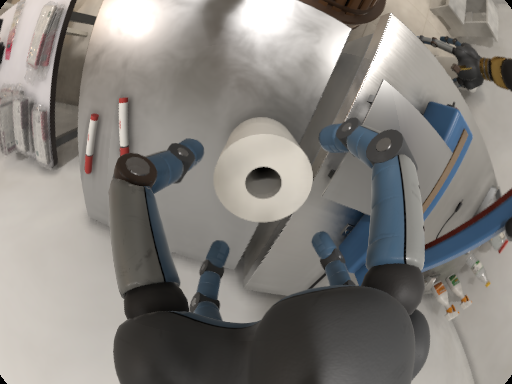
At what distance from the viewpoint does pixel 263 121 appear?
0.787 feet

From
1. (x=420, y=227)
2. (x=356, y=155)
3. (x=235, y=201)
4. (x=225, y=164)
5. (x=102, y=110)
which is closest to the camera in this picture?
(x=420, y=227)

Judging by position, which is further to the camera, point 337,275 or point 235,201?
point 235,201

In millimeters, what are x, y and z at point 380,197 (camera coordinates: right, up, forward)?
(47, -2, 61)

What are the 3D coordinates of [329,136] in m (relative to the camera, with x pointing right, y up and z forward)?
(0.052, 0.039, 0.124)

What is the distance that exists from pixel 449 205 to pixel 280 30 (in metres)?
0.544

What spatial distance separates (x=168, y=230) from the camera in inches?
15.43

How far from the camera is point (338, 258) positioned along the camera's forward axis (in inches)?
6.53

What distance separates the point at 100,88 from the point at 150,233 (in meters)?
0.359

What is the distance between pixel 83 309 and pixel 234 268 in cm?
38.1

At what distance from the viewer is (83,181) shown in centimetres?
32.3

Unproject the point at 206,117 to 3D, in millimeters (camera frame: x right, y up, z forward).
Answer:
(-76, 115, 270)

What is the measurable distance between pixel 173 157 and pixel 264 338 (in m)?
0.102

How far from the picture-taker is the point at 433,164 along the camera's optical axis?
17.0 cm

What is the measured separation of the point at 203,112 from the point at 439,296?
1.145 metres

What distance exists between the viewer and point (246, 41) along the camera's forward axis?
0.210 meters

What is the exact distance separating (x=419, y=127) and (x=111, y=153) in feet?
1.609

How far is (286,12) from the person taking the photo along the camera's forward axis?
0.184 metres

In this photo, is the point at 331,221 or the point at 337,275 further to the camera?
the point at 331,221

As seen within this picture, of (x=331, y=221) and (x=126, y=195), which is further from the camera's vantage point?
(x=331, y=221)

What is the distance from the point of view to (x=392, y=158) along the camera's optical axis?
2.56 inches

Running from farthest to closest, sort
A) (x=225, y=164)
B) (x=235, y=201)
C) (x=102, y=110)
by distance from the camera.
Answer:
(x=102, y=110), (x=235, y=201), (x=225, y=164)

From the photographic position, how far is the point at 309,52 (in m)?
0.217
